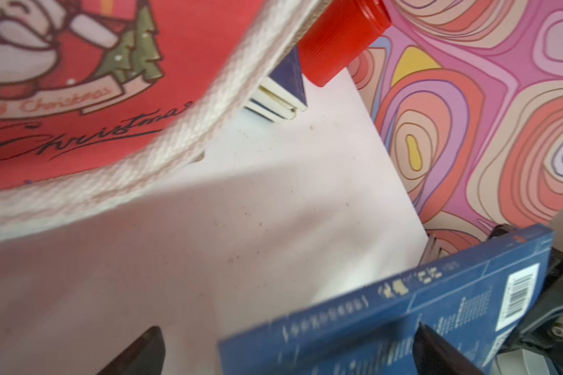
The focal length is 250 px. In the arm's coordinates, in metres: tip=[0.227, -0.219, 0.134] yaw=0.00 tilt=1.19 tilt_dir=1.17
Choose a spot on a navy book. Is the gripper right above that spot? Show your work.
Navy book: pixel (321, 369)
Spot straight below the gripper: (286, 341)
Gap right in the picture: about 0.005 m
Gap up in the picture: about -0.008 m
Picture right, in the arm's axes = (cos(yaw), sin(yaw)) = (cos(0.00), sin(0.00)) = (1.000, 0.000)
Picture up, in the arm's axes = (-sin(yaw), cos(yaw)) = (0.000, 1.000)
Move = gap right * picture right + gap up * picture up = 0.005 * (1.000, 0.000) + (-0.008) * (0.000, 1.000) = (0.005, -0.008) m
Target = tip + move = (0.227, -0.219) + (0.005, -0.008) = (0.232, -0.227) m
Length of the move = sqrt(0.005^2 + (-0.008)^2) = 0.009 m
Lined up (within 0.02 m)? 0.009 < 0.02, so yes
